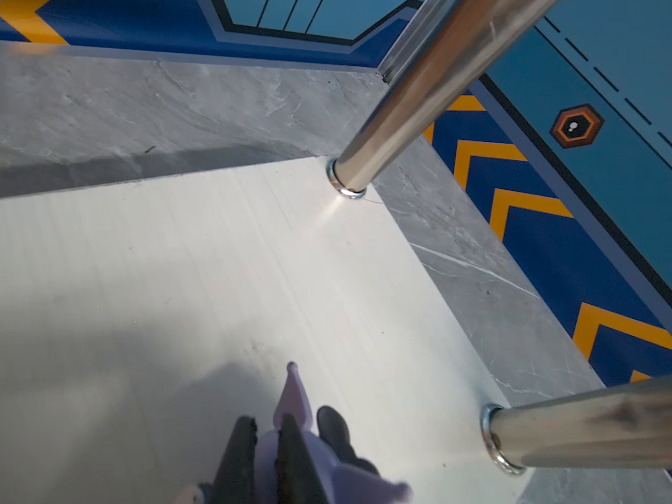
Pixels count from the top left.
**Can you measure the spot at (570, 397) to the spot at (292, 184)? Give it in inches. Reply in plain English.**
The direct distance between the spot at (570, 397) and the spot at (292, 184) works out to 6.4 in.

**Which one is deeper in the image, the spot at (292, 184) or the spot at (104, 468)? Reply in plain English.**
In terms of distance to the camera, between the spot at (104, 468) and the spot at (292, 184) the larger belongs to the spot at (292, 184).

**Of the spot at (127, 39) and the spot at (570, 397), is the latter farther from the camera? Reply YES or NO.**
NO

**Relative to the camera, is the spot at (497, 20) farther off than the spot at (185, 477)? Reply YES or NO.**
YES

